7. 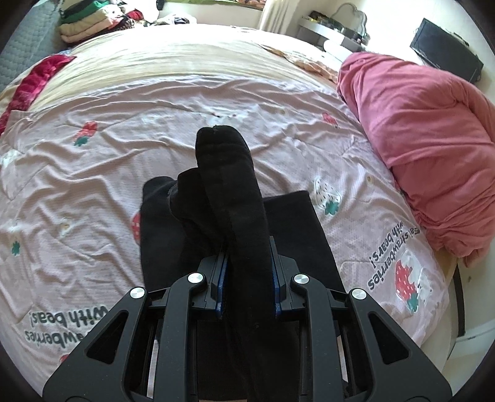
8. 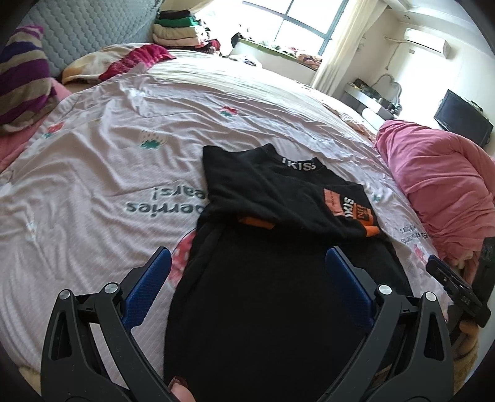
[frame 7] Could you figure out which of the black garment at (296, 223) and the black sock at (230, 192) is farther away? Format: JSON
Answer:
{"answer": "black garment"}
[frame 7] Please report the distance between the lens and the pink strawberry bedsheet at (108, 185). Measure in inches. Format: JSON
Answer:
{"answer_in": 9.3}
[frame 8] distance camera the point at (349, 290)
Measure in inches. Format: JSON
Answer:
{"answer_in": 3.0}
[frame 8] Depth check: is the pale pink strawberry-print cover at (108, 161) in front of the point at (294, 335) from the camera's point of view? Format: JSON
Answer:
{"answer": false}
